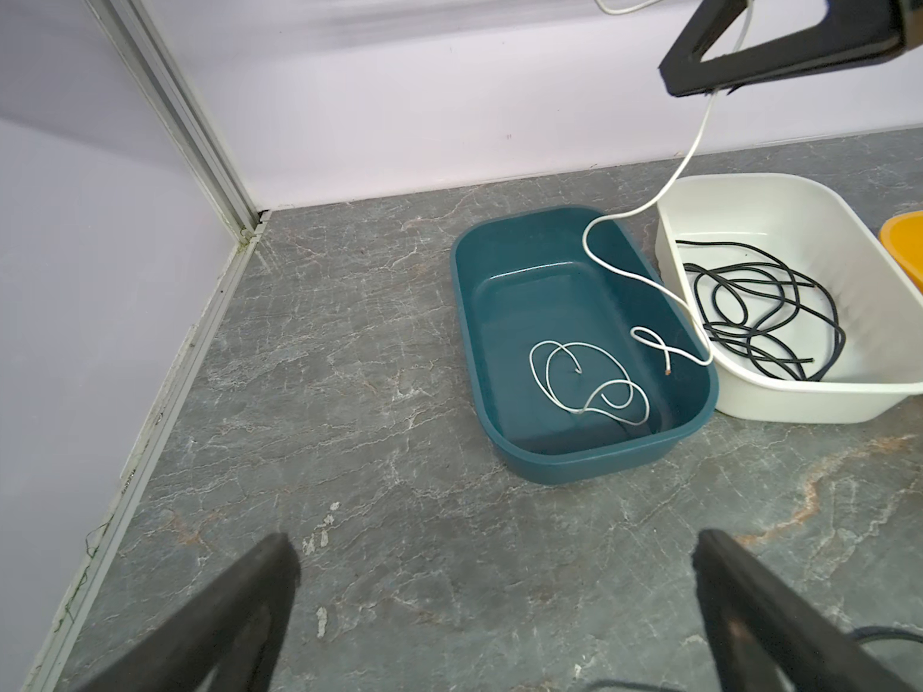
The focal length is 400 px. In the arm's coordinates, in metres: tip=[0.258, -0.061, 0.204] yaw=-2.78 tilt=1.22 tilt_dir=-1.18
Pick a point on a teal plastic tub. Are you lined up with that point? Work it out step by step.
Teal plastic tub: pixel (533, 291)
Where the gripper would land if lowered straight down: (509, 664)
Offset right in the image ≈ 0.039 m
Offset up in the image ≈ 0.285 m
Image right, in the arm's axes = (cos(yaw), sin(yaw)) = (cos(-2.78), sin(-2.78)) = (-0.935, -0.354)
Image up, in the arm's axes = (-sin(yaw), cos(yaw)) = (0.354, -0.935)
Move = offset right · image right + offset up · image up = 0.039 · (-0.935, -0.354) + 0.285 · (0.354, -0.935) = (0.064, -0.280) m
New position = tip + move = (0.258, -0.061) + (0.064, -0.280) = (0.322, -0.341) m
Distance to move = √(0.064² + (-0.280)²) = 0.287 m
Lined up (within 0.02 m)? 0.287 ≥ 0.02, so no
